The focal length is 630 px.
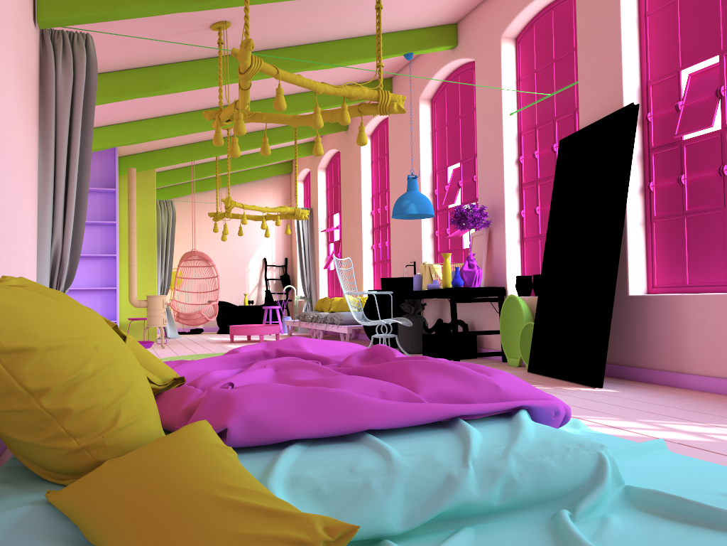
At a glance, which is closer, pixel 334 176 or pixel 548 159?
pixel 548 159

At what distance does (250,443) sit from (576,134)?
15.5 ft

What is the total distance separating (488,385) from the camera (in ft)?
8.27

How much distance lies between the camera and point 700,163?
4830 millimetres

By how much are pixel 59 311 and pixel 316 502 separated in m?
0.91

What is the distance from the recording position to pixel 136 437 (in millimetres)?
1766

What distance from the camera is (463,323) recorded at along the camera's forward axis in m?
7.49

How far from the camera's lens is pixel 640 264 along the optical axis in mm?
5282

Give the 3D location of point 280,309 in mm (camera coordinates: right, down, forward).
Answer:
(-1851, 656, 14091)

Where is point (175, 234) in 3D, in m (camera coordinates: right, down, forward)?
(-4.34, -1.04, 14.53)

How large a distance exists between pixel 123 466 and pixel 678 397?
12.8 feet

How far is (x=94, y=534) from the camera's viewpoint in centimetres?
146

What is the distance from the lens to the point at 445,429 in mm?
2323

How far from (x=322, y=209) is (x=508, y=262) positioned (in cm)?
714

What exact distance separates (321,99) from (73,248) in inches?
214

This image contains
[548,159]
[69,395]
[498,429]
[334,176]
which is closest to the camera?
[69,395]

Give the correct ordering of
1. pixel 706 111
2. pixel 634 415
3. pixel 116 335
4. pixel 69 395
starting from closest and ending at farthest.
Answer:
1. pixel 69 395
2. pixel 116 335
3. pixel 634 415
4. pixel 706 111

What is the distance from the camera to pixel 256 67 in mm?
4640

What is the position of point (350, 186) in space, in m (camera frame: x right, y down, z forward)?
(-0.24, -1.71, 11.54)

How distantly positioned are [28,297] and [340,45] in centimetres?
622

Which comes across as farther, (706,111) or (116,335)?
(706,111)

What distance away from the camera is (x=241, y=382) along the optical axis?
8.27ft
